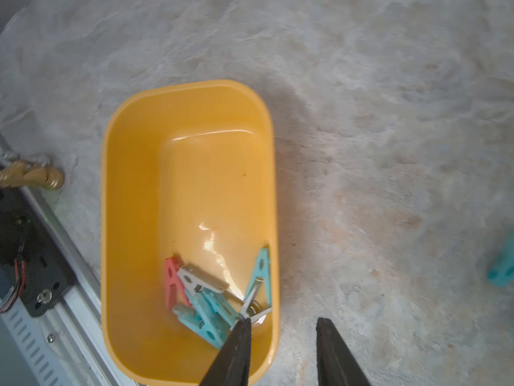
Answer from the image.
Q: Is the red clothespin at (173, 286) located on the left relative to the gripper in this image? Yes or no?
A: Yes.
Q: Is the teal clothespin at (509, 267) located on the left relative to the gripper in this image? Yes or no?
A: No.
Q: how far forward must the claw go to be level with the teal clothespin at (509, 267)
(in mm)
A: 93
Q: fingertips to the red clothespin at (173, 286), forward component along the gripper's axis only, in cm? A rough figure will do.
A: 12
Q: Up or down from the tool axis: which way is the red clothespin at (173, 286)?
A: down
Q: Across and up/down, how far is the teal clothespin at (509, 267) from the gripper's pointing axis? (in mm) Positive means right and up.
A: 208, -49
